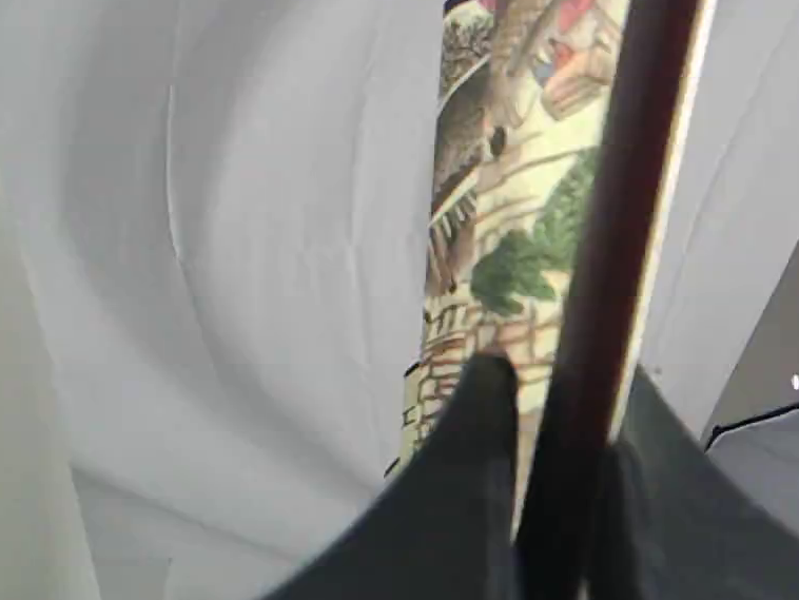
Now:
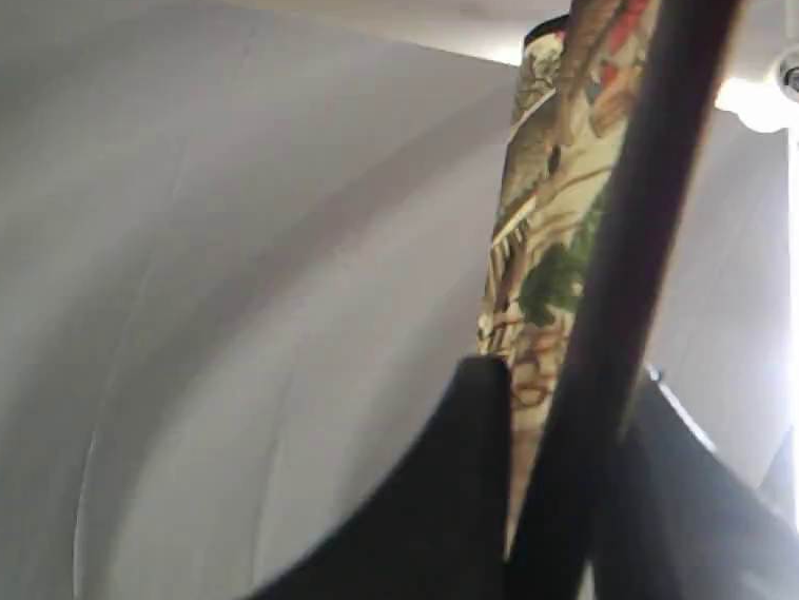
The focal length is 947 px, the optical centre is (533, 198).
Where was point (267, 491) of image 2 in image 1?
[356, 152]
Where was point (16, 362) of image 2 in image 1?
[68, 22]
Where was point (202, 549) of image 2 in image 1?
[296, 211]
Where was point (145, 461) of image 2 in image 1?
[227, 124]
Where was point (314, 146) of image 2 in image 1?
out of view
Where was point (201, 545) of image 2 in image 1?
[295, 207]
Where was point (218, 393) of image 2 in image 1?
[295, 50]
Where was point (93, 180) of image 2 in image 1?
out of view
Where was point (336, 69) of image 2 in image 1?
out of view
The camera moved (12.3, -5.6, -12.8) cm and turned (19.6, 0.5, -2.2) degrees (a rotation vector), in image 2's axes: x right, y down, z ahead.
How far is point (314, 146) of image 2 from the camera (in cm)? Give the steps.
Match in image 1: out of view, so can't triangulate
Depth ≈ 127.4 cm
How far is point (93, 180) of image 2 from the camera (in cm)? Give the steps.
Match in image 1: out of view, so can't triangulate
Depth ≈ 122.3 cm
